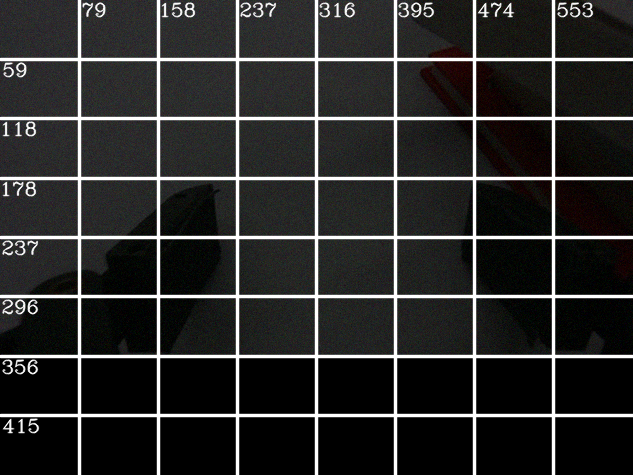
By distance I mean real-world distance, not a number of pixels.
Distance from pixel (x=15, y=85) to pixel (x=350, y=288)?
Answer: Approx. 15.9 cm
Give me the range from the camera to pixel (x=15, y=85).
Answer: Approx. 13.5 cm
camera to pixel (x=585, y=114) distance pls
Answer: Approx. 7.4 cm
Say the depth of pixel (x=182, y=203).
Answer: Approx. 7.7 cm
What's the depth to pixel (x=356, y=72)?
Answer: Approx. 14.0 cm
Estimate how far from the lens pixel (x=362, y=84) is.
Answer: Approx. 13.6 cm
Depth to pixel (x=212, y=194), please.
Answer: Approx. 8.6 cm
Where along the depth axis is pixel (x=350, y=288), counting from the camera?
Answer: Approx. 9.7 cm
